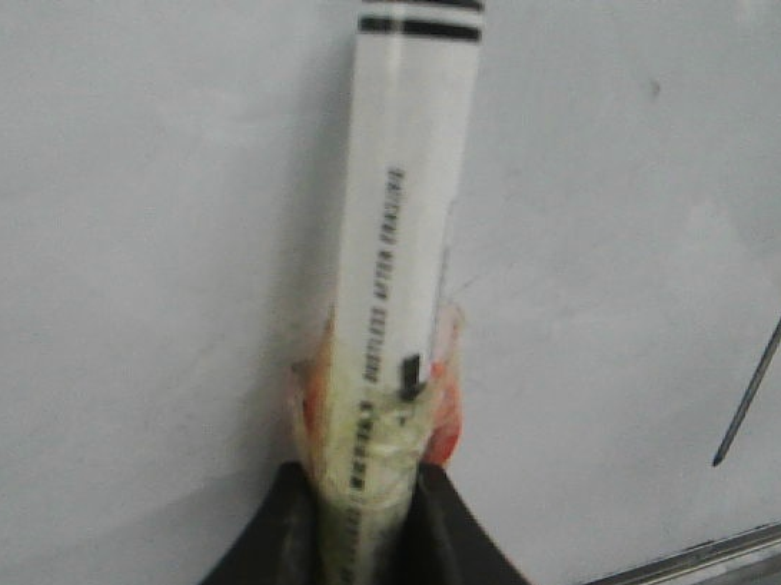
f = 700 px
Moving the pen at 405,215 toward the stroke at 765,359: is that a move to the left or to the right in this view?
Right.
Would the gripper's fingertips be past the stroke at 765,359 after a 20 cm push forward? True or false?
True.
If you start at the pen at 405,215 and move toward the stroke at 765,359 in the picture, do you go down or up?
Down.
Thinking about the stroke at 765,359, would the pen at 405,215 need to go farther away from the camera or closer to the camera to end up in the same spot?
Farther.
